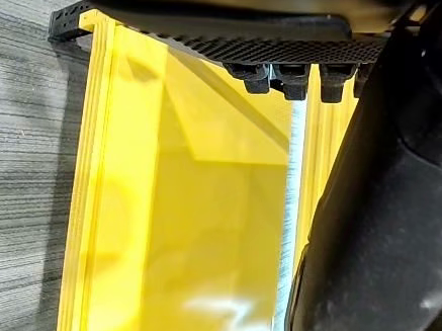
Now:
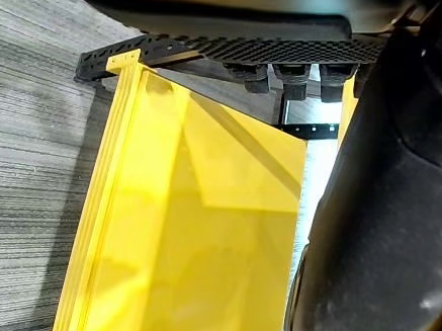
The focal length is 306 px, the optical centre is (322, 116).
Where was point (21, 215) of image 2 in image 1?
[16, 177]
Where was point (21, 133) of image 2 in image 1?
[3, 97]
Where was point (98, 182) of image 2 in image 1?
[87, 141]
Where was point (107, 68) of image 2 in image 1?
[80, 25]
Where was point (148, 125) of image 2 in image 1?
[129, 82]
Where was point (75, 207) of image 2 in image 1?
[68, 167]
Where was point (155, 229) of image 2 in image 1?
[149, 182]
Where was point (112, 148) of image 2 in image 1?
[96, 106]
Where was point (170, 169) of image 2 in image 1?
[157, 126]
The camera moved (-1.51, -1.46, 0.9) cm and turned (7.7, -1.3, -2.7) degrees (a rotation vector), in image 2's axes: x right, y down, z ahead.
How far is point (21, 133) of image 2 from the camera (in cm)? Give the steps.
In image 1: (3, 97)
Lens distortion: small
Corrected for the turn = (3, 97) rotated by (-7.7, 1.3, 2.7) degrees = (18, 124)
Parallax in y = 124 − 133 = -9 px, too small to triangulate
Depth ≈ 47.6 cm
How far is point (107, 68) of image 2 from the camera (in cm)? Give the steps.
In image 1: (80, 25)
Lens distortion: small
Corrected for the turn = (80, 25) rotated by (-7.7, 1.3, 2.7) degrees = (102, 59)
Parallax in y = 59 − 68 = -9 px, too small to triangulate
Depth ≈ 48.7 cm
